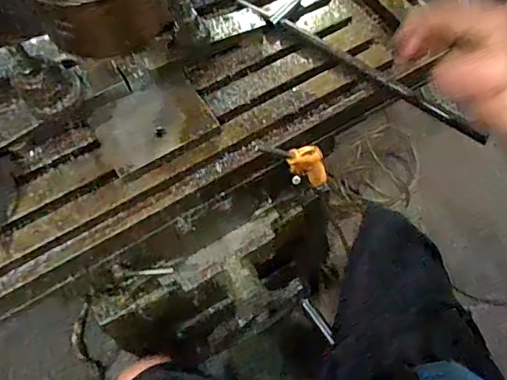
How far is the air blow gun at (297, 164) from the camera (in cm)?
62.4
